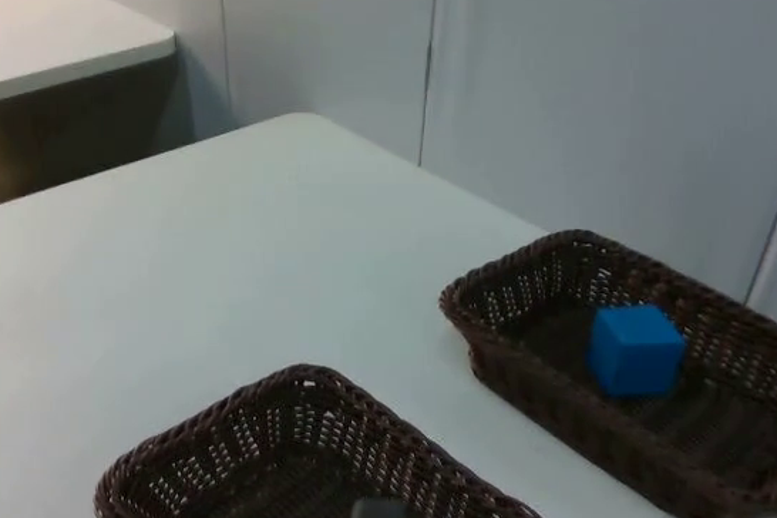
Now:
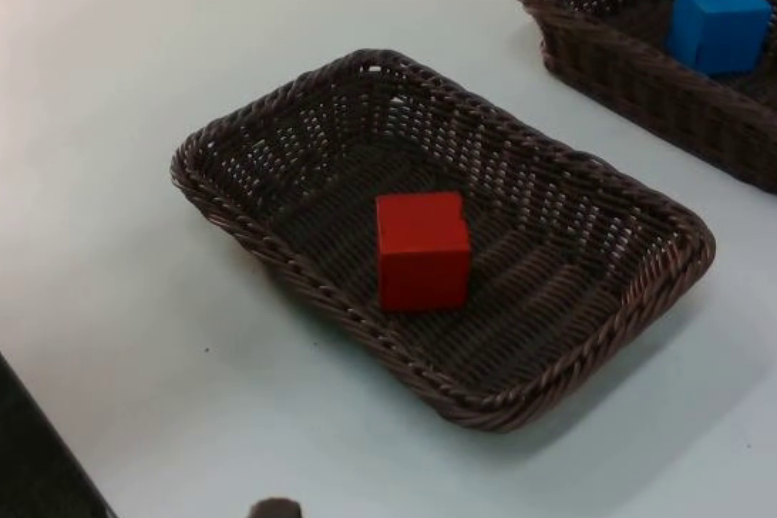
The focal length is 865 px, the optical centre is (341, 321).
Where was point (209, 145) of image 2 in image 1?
[138, 468]
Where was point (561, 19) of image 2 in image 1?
[486, 343]
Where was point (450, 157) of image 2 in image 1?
[381, 478]
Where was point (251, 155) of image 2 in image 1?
[180, 473]
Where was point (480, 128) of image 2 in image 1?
[410, 456]
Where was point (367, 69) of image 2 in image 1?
[302, 383]
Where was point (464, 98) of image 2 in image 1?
[395, 426]
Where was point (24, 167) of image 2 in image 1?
out of view
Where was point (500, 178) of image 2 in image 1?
[429, 508]
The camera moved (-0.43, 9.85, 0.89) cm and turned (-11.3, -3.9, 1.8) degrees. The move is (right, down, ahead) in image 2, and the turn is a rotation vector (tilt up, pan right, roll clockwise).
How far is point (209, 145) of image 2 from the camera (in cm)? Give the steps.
In image 1: (138, 468)
Lens distortion: small
Corrected for the turn = (138, 468) rotated by (11.3, 3.9, -1.8) degrees = (204, 300)
Shift in y = 300 - 145 = 155 px
Pixels from centre = 300 - 321 = -21 px
Depth = (focal length × move down - pixels from centre × move ahead) / shift = (865 × 9.85 - (-21) × 0.89) / 155 = (8520.25 - (-18.69)) / 155 = 8538.94 / 155 = 55.1 cm
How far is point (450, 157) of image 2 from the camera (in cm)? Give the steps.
In image 1: (381, 478)
Lens distortion: small
Corrected for the turn = (381, 478) rotated by (11.3, 3.9, -1.8) degrees = (442, 304)
Shift in y = 304 - 157 = 147 px
Pixels from centre = 304 - 321 = -17 px
Depth = (focal length × move down - pixels from centre × move ahead) / shift = (865 × 9.85 - (-17) × 0.89) / 147 = (8520.25 - (-15.13)) / 147 = 8535.38 / 147 = 58.1 cm
